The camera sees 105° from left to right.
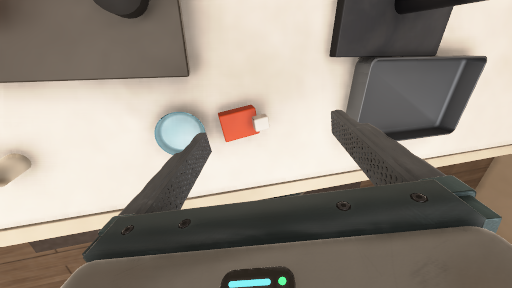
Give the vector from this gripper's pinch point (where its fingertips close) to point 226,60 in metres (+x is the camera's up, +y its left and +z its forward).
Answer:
(0.082, 0.046, 0.015)

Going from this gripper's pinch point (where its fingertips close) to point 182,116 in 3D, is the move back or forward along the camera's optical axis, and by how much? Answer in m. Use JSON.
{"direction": "forward", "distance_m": 0.022}

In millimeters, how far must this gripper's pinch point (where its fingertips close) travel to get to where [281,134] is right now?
78

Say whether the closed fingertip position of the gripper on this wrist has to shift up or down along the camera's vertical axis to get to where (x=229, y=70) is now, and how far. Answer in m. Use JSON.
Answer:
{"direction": "up", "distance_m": 0.073}

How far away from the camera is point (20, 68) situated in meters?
0.159

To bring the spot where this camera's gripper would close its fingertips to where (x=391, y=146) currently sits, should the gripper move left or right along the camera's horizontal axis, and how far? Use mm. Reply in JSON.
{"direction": "right", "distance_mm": 67}

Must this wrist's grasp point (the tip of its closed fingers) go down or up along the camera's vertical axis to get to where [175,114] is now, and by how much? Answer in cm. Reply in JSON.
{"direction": "up", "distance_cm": 2.1}

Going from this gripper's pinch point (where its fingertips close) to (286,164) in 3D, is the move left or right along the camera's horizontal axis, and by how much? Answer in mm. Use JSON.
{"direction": "right", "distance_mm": 35}

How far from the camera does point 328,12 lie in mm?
229

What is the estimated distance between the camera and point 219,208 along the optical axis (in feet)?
0.260

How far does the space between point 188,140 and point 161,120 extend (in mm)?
39

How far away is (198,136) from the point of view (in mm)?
199

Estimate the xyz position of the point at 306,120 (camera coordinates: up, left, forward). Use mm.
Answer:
(34, -72, 283)

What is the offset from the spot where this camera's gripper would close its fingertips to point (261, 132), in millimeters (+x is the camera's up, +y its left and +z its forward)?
(4, 5, 65)

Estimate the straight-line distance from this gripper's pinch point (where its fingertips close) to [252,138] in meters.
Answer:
0.068

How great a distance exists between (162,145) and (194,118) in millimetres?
50

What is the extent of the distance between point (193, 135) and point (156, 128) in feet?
0.136

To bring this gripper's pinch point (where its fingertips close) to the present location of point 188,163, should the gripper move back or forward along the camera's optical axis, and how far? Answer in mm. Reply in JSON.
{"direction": "back", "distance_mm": 47}

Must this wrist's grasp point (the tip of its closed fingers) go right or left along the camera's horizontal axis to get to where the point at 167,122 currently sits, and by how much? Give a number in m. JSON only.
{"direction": "left", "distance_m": 0.114}

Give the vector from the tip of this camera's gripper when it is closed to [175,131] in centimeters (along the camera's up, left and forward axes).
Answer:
(0.3, 10.8, 2.7)
